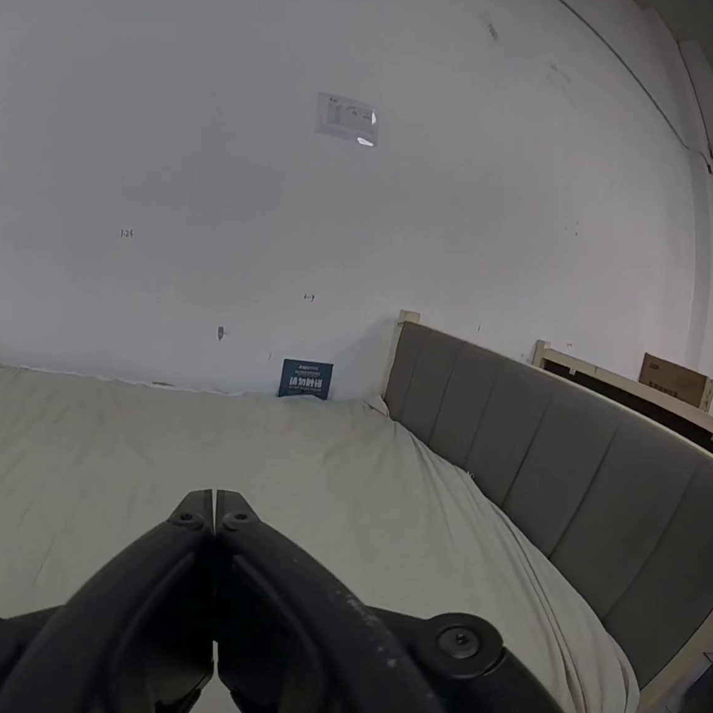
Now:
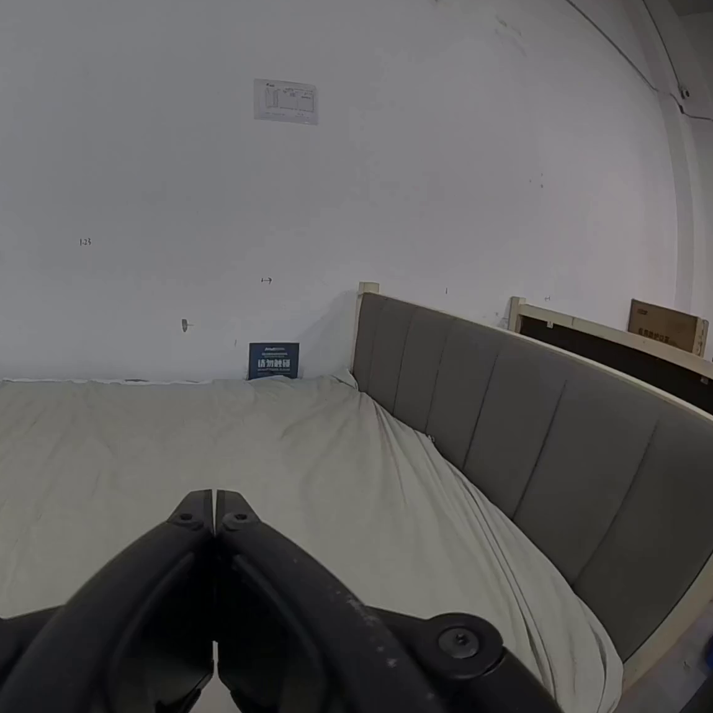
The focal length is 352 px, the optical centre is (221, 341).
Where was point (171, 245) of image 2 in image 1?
[217, 248]
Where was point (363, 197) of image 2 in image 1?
[412, 225]
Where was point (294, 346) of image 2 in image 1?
[328, 367]
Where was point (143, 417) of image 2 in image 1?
[175, 425]
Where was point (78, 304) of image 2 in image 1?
[111, 297]
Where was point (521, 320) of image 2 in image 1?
[545, 364]
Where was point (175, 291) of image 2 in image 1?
[215, 297]
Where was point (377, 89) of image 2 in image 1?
[435, 118]
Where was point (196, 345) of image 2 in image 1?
[229, 355]
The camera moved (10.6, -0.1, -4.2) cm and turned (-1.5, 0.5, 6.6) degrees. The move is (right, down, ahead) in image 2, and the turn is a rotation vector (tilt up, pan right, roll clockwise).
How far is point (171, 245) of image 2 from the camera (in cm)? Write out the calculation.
Match in image 1: (217, 248)
Lens distortion: small
Without the rotation = (217, 248) rotated by (1.5, -0.5, -6.6) degrees = (203, 239)
Parallax in x = 203 - 171 = 32 px
Pixels from centre = 203 - 221 = -18 px
Depth = (focal length · move right - pixels from centre · move ahead) / parallax = (352 · 10.6 - (-18) · (-4.2)) / 32 = (3731.2 - 75.6) / 32 = 3655.6 / 32 = 114.2 cm
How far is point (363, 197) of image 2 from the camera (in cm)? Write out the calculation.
Match in image 1: (412, 225)
Lens distortion: too large to triangulate
Depth by eye ≈ 111.5 cm
